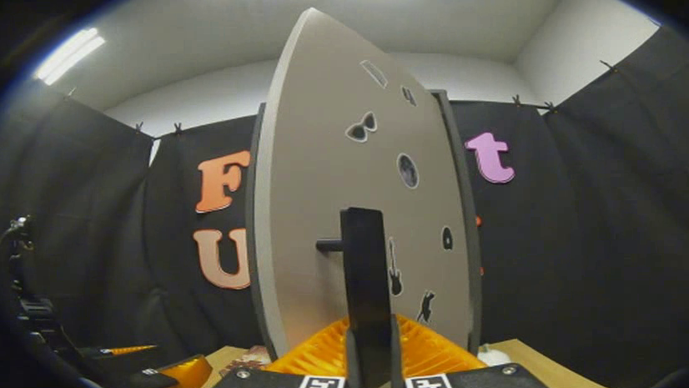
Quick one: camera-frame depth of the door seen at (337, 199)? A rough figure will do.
It's roughly 0.16 m from the lens.

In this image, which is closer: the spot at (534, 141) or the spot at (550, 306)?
The spot at (550, 306), it seems.

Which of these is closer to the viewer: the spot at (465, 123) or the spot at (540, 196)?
That's the spot at (540, 196).

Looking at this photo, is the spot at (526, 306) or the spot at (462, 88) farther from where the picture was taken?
the spot at (462, 88)

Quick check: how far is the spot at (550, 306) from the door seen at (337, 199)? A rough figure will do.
About 1.04 m.

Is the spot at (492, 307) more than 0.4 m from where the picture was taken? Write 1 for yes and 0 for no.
1

